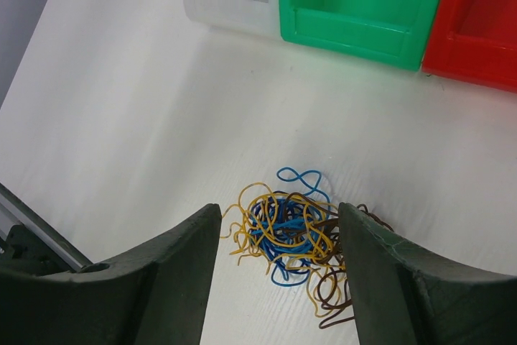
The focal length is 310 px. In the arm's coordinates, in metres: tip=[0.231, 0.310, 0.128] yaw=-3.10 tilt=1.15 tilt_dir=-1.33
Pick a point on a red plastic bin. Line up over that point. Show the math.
Red plastic bin: pixel (507, 44)
Spot straight below the gripper: (326, 220)
Offset right in the image ~ 0.121 m
Offset up in the image ~ 0.102 m
Image right, in the arm's axes = (cos(yaw), sin(yaw)) = (cos(-3.10), sin(-3.10)) = (-0.999, -0.042)
Image up, in the arm's axes = (-sin(yaw), cos(yaw)) = (0.042, -0.999)
Move = offset right * image right + offset up * image up = 0.121 * (-0.999, -0.042) + 0.102 * (0.042, -0.999) = (-0.117, -0.107) m
Goal = tip + move = (0.231, 0.310) + (-0.117, -0.107) = (0.114, 0.203) m
Length of the move = sqrt((-0.117)**2 + (-0.107)**2) = 0.159 m
Already lined up (within 0.02 m)? 0.159 >= 0.02, so no
